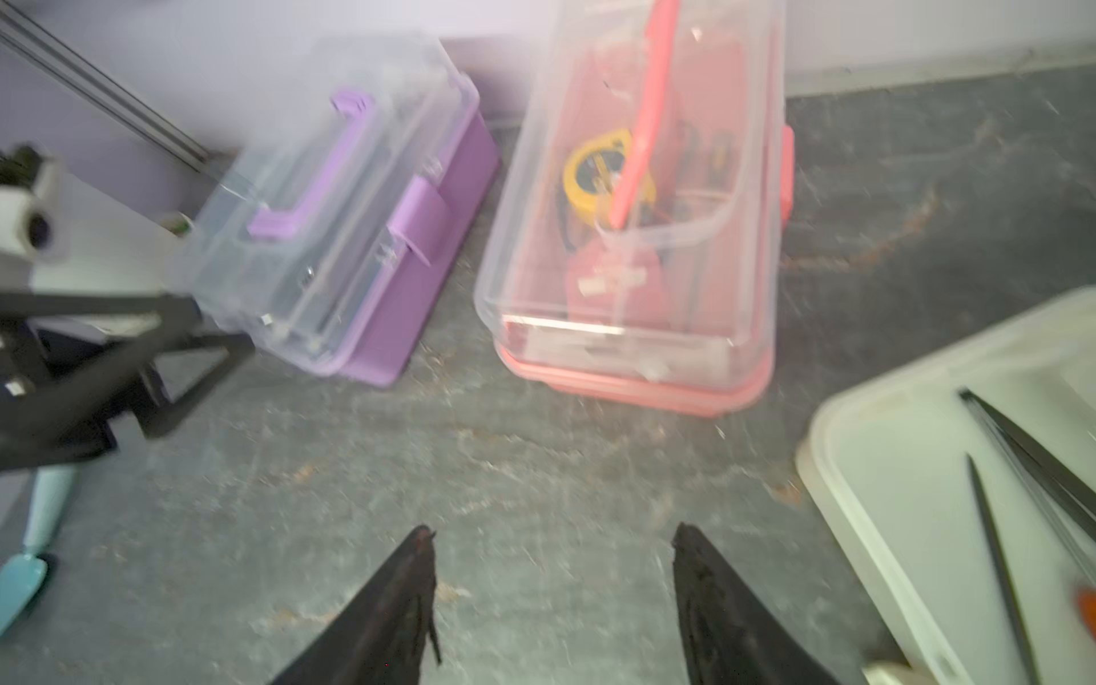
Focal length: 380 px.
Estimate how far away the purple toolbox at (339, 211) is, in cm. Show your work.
Actual size ≈ 27.0 cm
Edge pixels: (270, 351), (426, 38)
Size in the image = √((426 - 270)² + (351 - 38)²) = 350 px
Distance from the camera = focal length · actual size / size in the image = 380 · 27.0 / 350 = 29.3 cm
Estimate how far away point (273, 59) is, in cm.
45.2
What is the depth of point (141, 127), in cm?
56.6
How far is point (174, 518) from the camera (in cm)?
37.1
